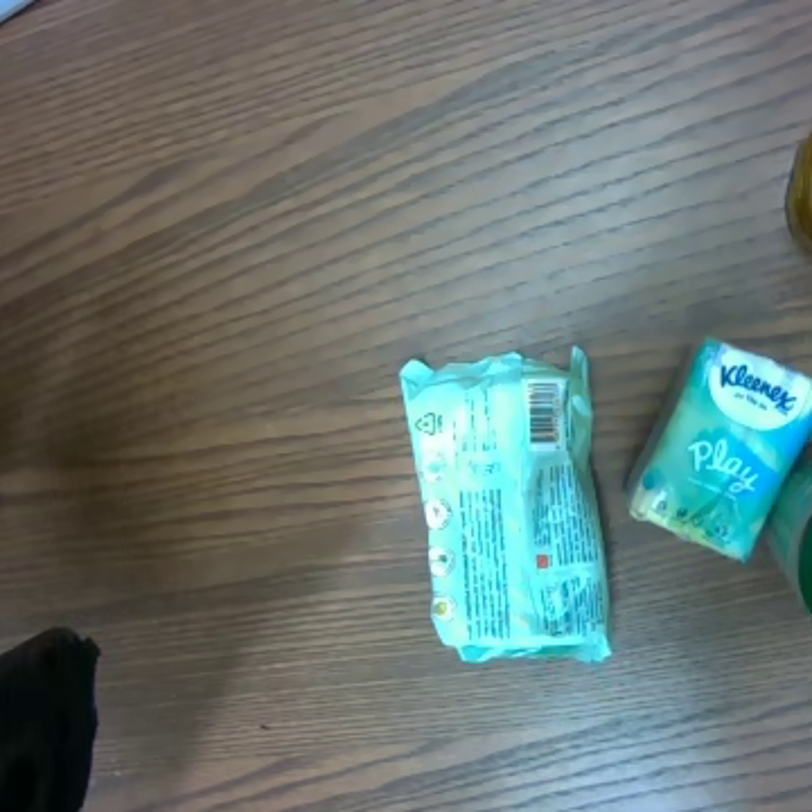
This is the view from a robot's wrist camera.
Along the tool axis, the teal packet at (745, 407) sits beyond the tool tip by 17 cm.
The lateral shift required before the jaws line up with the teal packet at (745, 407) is 10 cm to the right.
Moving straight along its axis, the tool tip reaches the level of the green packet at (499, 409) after 19 cm.
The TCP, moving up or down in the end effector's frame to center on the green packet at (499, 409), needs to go 5 cm down.
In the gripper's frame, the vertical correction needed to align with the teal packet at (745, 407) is 4 cm down.
